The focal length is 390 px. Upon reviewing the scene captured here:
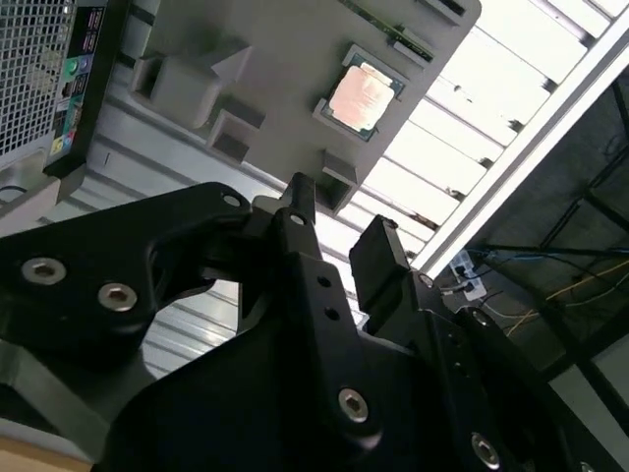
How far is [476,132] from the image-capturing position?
349 mm

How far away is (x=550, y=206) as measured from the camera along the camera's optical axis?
4.165ft

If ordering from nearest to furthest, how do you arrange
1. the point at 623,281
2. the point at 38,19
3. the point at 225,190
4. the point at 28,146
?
the point at 225,190 < the point at 38,19 < the point at 28,146 < the point at 623,281

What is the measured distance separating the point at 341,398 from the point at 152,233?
2.05 inches

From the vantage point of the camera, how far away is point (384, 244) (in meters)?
0.141

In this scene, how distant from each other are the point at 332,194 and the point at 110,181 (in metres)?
0.220

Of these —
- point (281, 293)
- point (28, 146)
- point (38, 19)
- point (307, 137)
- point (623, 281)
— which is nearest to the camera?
point (281, 293)

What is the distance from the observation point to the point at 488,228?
1.315 metres

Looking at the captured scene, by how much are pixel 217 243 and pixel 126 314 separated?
0.041 meters

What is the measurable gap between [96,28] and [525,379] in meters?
0.350

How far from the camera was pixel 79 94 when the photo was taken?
314 mm

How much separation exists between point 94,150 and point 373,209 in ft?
0.901

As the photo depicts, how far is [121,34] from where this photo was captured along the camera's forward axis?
30.2 cm

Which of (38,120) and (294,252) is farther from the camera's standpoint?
(38,120)

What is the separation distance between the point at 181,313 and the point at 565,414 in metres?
0.441

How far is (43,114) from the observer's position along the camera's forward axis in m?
0.279

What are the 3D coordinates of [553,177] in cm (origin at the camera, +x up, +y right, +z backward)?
(17.9, 76.1, -121.8)

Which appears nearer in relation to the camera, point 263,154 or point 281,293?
point 281,293

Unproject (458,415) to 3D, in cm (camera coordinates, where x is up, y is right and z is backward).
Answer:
(-3.3, 2.7, -7.1)

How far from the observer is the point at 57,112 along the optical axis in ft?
0.972

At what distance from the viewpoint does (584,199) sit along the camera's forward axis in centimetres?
123.6

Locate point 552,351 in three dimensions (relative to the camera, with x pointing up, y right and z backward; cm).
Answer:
(-49.2, 100.4, -161.2)

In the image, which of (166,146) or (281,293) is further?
(166,146)
